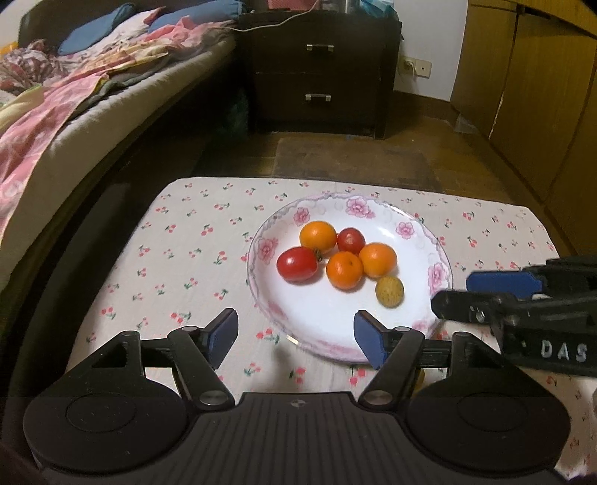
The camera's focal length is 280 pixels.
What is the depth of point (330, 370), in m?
0.206
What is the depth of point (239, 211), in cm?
33.0
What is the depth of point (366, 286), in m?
0.254
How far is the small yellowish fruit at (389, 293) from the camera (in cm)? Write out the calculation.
Real span ≈ 2.9 cm
Edges: (389, 275), (389, 308)
Apparent span = 308 − 275 = 33 px
Depth = focal length × real span / apparent span = 280 × 2.9 / 33 = 24.6 cm
